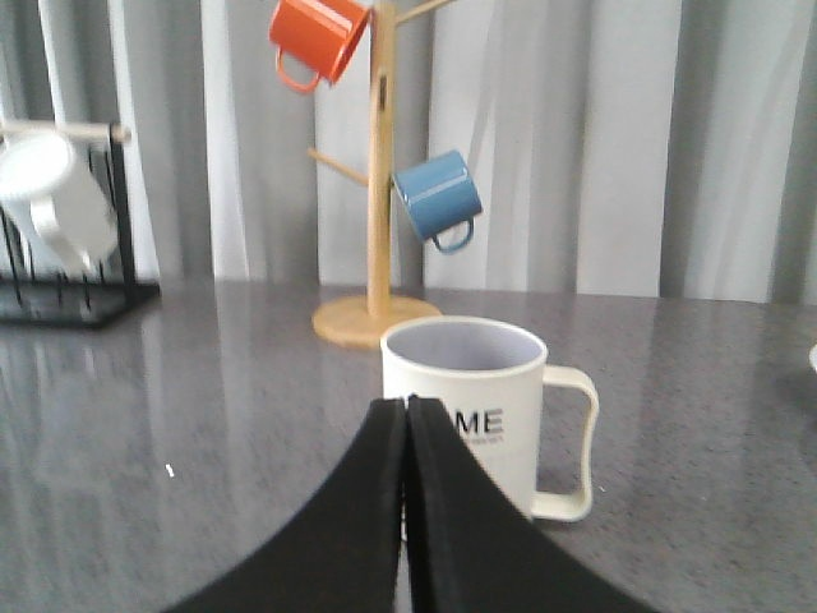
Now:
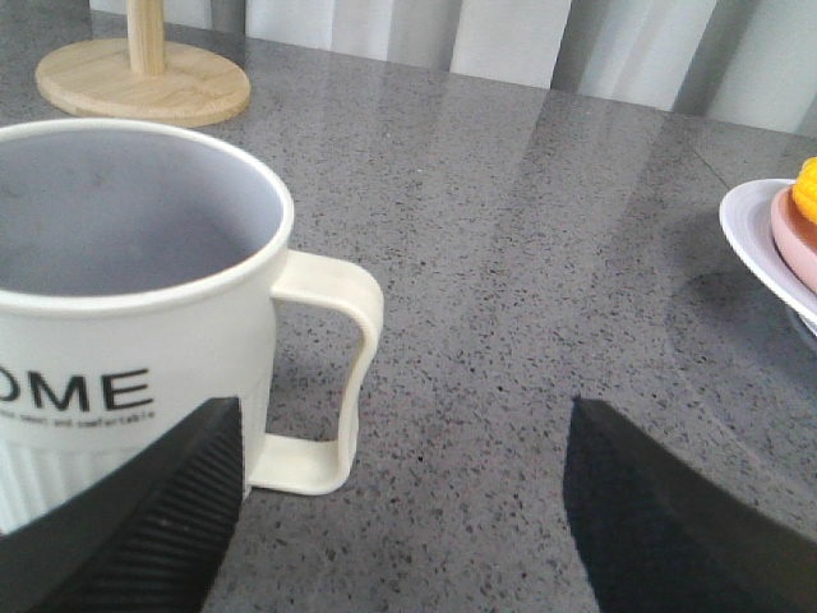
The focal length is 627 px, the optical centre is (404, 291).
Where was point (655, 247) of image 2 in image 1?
[772, 392]
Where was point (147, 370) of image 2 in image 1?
[502, 411]
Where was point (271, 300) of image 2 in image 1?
[542, 386]
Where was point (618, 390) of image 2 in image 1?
[760, 476]
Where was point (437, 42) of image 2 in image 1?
[563, 275]
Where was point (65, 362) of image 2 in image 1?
[470, 404]
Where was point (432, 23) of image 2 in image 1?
[557, 262]
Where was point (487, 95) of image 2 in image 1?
[610, 306]
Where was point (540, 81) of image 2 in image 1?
[650, 293]
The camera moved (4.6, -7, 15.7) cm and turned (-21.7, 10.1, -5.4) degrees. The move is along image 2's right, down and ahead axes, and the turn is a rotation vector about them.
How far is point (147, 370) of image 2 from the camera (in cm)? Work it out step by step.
Same point in image 1: (502, 411)
Lens distortion: small
With the camera's turn undone = (502, 411) rotated by (21.7, -10.1, 5.4) degrees = (389, 174)
Disparity in x = 389 − 147 = 242 px
Pixels from centre = 389 − 404 = -15 px
Depth = (focal length × move right − pixels from centre × move ahead) ÷ disparity = (627 × 4.6 − (-15) × 15.7) ÷ 242 = (2884.2 − (-235.5)) ÷ 242 = 3119.7 ÷ 242 = 12.9 cm
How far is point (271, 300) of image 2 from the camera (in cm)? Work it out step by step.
Same point in image 1: (542, 386)
Lens distortion: small
With the camera's turn undone = (542, 386) rotated by (21.7, -10.1, 5.4) degrees = (431, 153)
Disparity in x = 431 − 271 = 160 px
Pixels from centre = 431 − 404 = 27 px
Depth = (focal length × move right − pixels from centre × move ahead) ÷ disparity = (627 × 4.6 − 27 × 15.7) ÷ 160 = (2884.2 − 423.9) ÷ 160 = 2460.3 ÷ 160 = 15.4 cm
